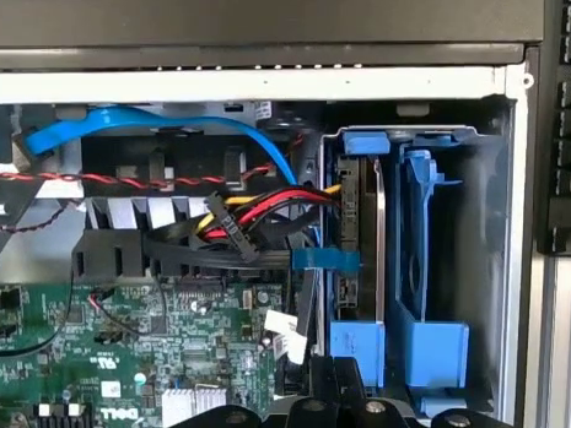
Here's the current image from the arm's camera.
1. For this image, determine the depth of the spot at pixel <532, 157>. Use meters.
About 0.171 m
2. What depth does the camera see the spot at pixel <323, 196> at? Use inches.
About 6.8 in
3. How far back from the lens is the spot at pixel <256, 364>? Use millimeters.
About 333 mm
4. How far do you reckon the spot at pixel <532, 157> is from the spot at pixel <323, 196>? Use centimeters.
About 7.6 cm
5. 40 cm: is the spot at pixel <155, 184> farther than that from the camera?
No
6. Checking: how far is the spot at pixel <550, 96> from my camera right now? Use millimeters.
About 317 mm
